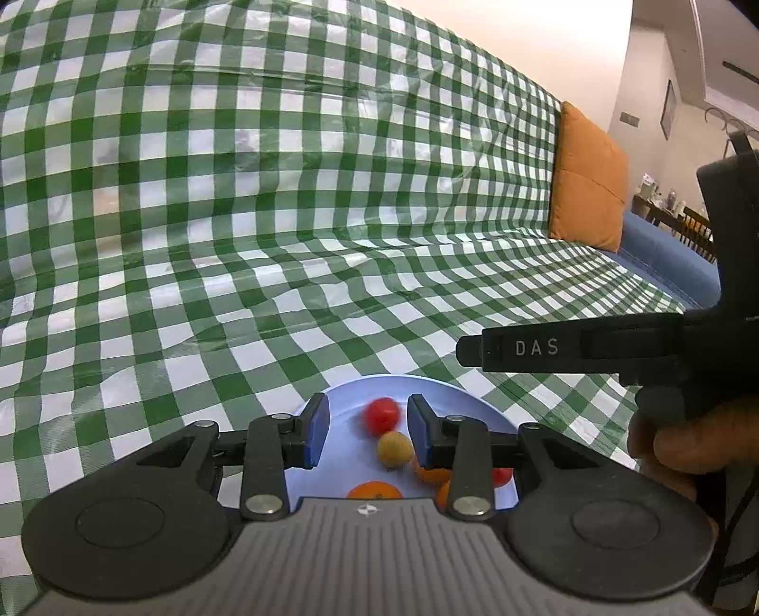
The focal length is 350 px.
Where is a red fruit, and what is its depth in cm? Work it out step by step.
Location: (383, 413)
Edges: (364, 424), (399, 407)
Size in pixels = √((399 − 364)² + (424 − 407)²) = 39 px
Actual size ≈ 2.9 cm
Depth = focal length × actual size / size in pixels = 350 × 2.9 / 39 = 26.0 cm
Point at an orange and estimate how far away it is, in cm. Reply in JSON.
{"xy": [370, 490], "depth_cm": 18.6}
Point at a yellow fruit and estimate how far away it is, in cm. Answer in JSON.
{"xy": [393, 446], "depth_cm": 23.0}
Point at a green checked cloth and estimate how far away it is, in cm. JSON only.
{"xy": [256, 206], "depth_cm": 43.5}
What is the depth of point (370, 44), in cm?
42.4
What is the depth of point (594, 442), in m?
0.28
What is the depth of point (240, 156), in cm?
38.9
